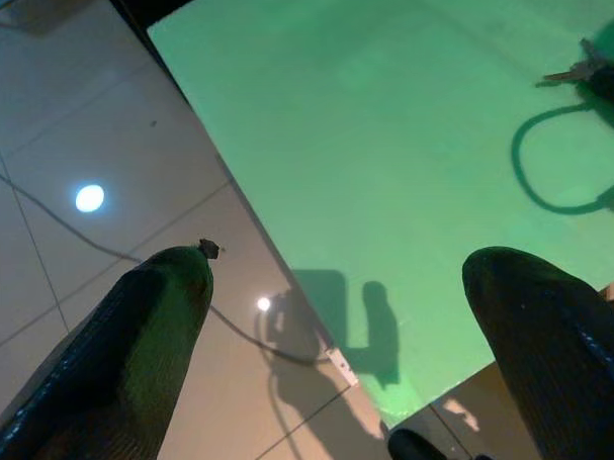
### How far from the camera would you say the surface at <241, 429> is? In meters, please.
About 0.75 metres.

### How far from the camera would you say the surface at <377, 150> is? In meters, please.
About 0.31 metres.

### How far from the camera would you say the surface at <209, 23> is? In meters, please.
About 0.42 metres.

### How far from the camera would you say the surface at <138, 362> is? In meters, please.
About 0.06 metres.

